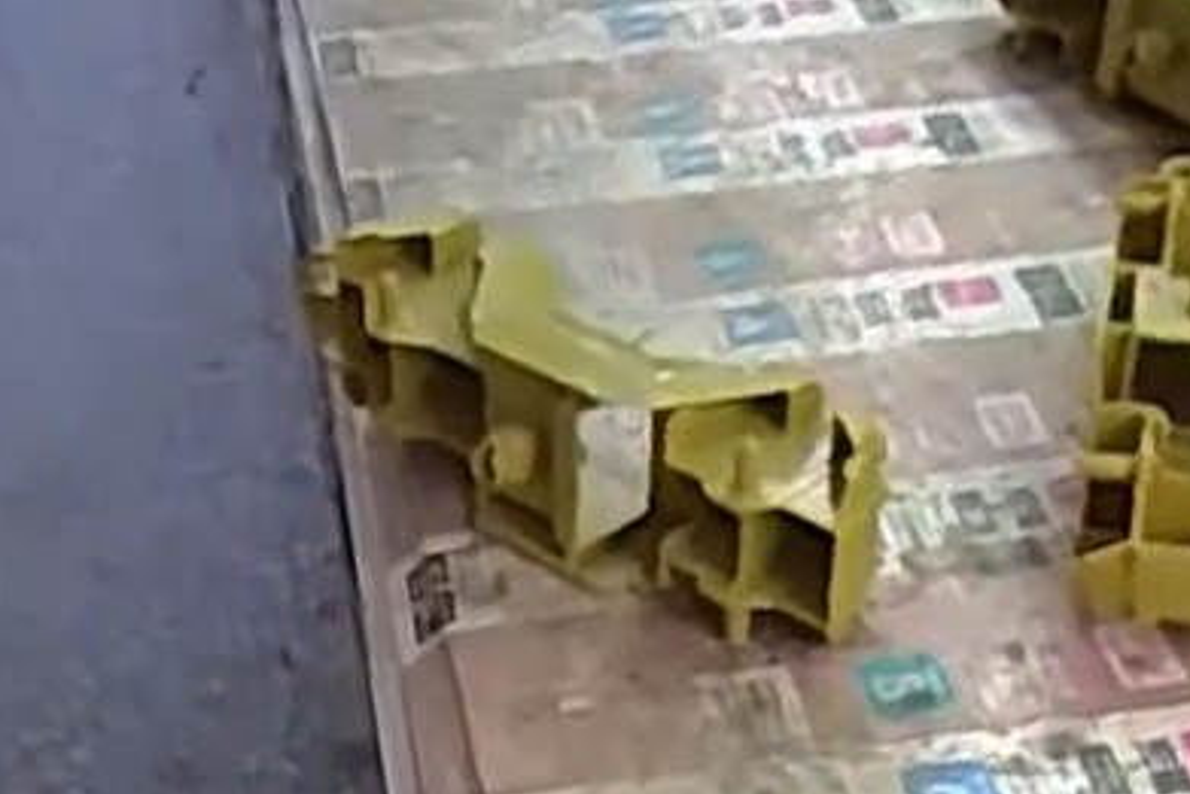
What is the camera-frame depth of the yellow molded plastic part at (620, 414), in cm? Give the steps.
Opposite edges: (305, 291), (881, 562)
Real size parallel to the image plane ≈ 15.9 cm
Size in the image = √((881 − 305)² + (562 − 291)²) = 637 px
Focal length ≈ 2260 px
Distance = focal length × real size / size in the image = 2260 × 15.9 / 637 = 56.4 cm
